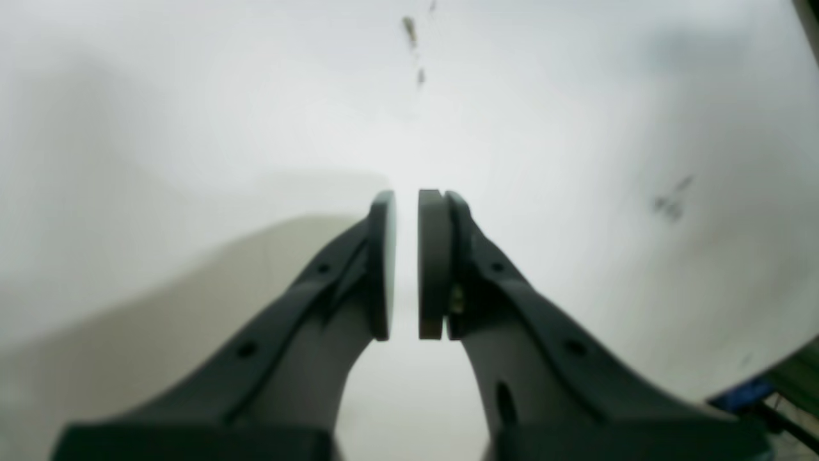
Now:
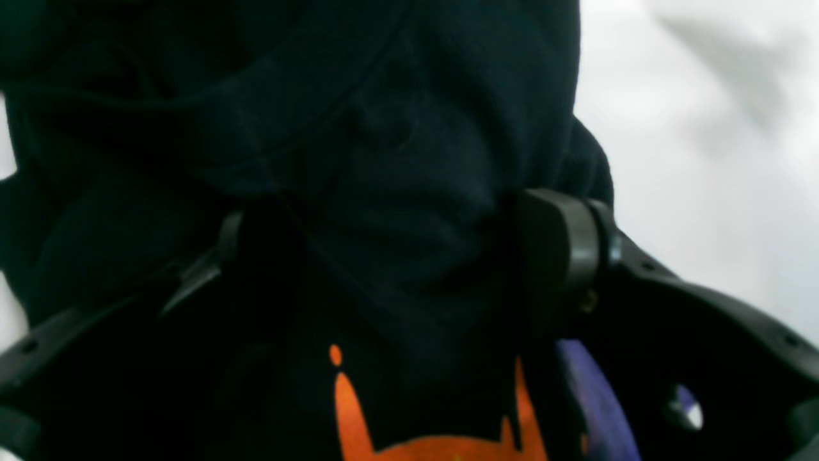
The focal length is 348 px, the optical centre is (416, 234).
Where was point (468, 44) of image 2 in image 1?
out of view
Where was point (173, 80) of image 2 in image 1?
out of view
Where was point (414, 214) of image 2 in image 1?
out of view
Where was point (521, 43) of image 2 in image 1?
out of view
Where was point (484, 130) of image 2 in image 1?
out of view
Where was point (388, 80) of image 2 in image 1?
out of view
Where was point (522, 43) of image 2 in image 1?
out of view
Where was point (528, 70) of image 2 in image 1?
out of view
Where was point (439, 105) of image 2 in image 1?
out of view
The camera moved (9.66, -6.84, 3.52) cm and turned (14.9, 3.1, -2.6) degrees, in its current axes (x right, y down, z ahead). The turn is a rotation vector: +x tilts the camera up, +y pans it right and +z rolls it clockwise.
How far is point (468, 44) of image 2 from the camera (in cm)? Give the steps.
In image 1: out of view, so can't triangulate
Estimated depth: about 10.0 cm
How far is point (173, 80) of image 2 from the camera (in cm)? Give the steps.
In image 1: out of view, so can't triangulate
Estimated depth: about 10.2 cm
